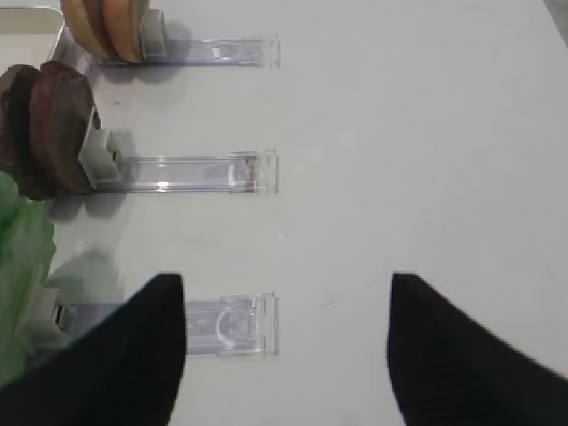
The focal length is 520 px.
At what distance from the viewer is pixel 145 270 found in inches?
14.29

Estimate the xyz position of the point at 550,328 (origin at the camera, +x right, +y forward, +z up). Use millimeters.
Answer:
(167, 333, -73)

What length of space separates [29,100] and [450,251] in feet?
0.995

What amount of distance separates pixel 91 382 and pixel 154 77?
0.441 metres

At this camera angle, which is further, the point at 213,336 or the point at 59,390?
the point at 213,336

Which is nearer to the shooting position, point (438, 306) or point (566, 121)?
point (438, 306)

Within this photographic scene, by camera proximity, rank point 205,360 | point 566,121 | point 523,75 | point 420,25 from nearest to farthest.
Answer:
point 205,360
point 566,121
point 523,75
point 420,25

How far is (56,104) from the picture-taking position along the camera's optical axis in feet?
1.113

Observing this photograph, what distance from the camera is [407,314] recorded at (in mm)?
106

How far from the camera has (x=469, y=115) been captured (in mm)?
444

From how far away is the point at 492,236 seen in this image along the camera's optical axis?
37.3 centimetres

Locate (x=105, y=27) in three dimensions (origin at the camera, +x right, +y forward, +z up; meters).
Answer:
(-0.148, 0.436, 0.155)

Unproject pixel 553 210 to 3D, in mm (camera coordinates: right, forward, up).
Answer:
(197, 385, 2)

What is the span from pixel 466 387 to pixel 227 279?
289 mm

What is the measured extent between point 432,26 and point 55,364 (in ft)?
1.691

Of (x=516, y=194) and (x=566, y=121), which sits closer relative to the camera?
(x=516, y=194)

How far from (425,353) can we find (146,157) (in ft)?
1.187

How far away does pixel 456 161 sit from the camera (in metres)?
0.414

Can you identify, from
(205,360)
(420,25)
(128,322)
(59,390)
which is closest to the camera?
(59,390)

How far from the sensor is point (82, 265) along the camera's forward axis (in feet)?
1.205

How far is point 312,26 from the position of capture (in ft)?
1.707

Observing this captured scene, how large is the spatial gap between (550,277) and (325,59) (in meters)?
0.270

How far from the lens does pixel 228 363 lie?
12.78 inches
